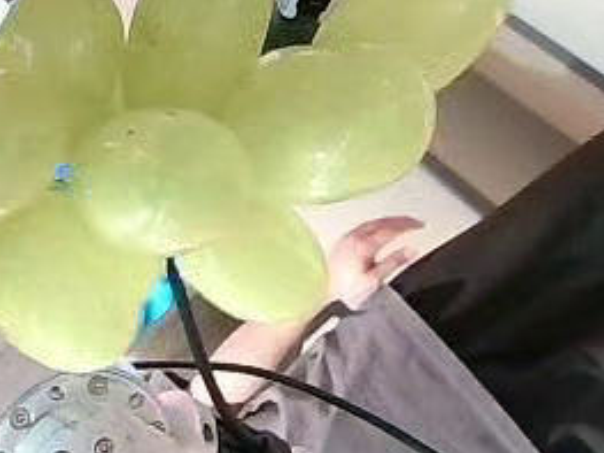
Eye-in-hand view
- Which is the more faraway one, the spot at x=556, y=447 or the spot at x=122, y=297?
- The spot at x=556, y=447 lies farther out.
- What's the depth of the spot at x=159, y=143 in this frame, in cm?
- Estimated at 9.3 cm.
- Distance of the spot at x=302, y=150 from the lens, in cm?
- Looks like 10.0 cm.
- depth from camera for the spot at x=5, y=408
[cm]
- 22.1 cm, roughly.
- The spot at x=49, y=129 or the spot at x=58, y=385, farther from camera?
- The spot at x=58, y=385, it's more distant.
